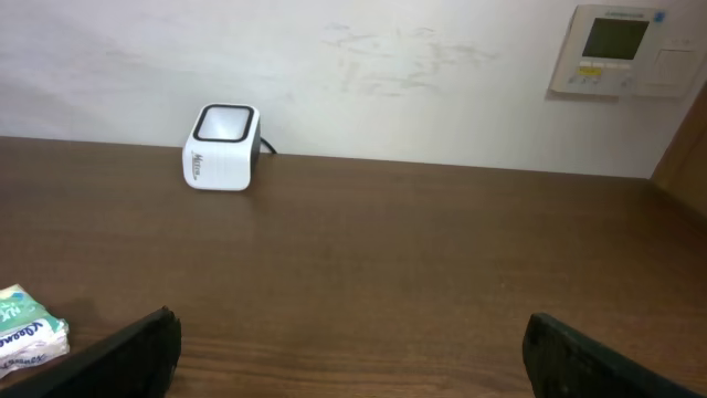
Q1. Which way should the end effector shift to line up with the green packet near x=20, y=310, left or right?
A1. left

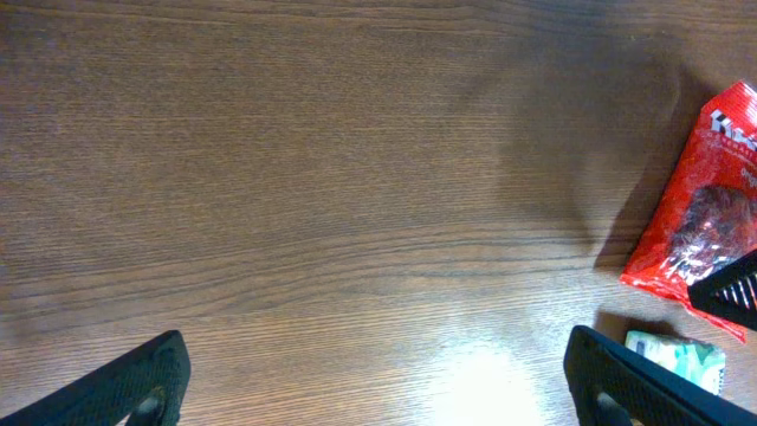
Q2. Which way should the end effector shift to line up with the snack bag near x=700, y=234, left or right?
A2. right

